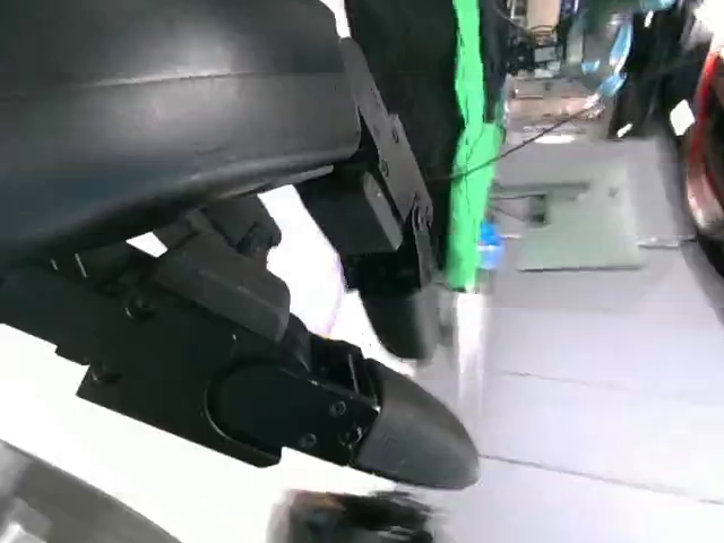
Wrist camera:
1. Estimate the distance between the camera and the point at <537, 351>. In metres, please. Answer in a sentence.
From the lens, the point at <537, 351> is about 2.00 m away.
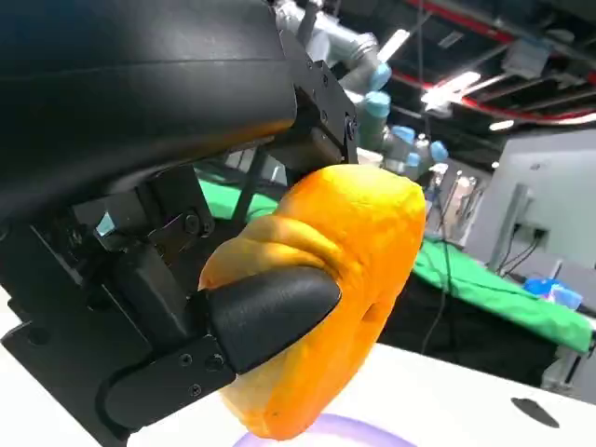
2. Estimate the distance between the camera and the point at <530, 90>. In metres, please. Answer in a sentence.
From the lens, the point at <530, 90> is about 4.79 m away.
